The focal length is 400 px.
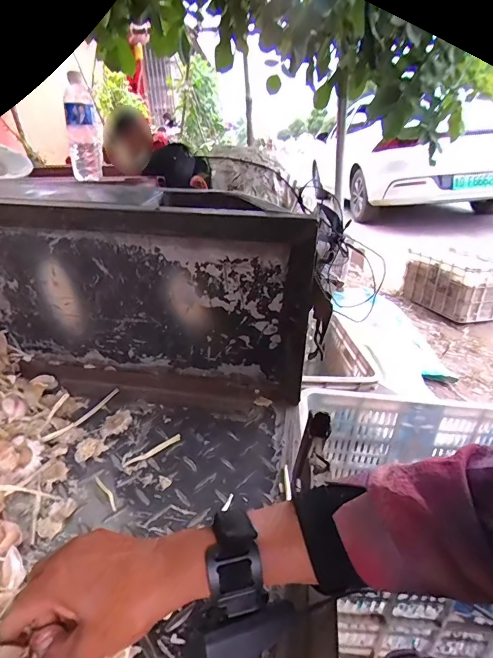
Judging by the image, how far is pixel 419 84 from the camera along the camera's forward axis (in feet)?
5.269

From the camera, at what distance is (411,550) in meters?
0.263

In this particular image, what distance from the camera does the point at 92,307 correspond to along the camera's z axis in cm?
48.1

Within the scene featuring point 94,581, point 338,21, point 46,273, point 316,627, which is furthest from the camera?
point 338,21

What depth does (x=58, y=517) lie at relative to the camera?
1.253 ft

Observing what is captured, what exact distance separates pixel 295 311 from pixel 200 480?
21.1 cm

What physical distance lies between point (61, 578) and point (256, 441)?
0.788 ft

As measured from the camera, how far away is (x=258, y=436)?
467 millimetres

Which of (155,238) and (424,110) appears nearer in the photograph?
(155,238)

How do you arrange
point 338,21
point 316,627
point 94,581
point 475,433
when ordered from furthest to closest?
point 338,21
point 475,433
point 316,627
point 94,581

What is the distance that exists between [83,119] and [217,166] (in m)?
0.349

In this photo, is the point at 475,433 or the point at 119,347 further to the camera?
the point at 475,433

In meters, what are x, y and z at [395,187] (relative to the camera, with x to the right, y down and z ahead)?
(0.981, -0.933, 2.600)

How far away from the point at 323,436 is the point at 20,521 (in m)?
0.341

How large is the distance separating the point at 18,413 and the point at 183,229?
0.287 metres

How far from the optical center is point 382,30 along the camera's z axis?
1745 mm

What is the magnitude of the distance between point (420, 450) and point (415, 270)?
1.249 meters

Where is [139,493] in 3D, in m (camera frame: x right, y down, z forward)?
(-0.111, 0.170, 0.410)

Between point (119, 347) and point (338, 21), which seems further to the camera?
point (338, 21)

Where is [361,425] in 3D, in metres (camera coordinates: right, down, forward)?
(0.247, 0.208, 0.852)

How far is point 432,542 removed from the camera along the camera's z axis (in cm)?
25.7

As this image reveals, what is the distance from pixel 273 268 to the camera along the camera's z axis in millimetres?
421

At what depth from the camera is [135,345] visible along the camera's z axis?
1.652 ft
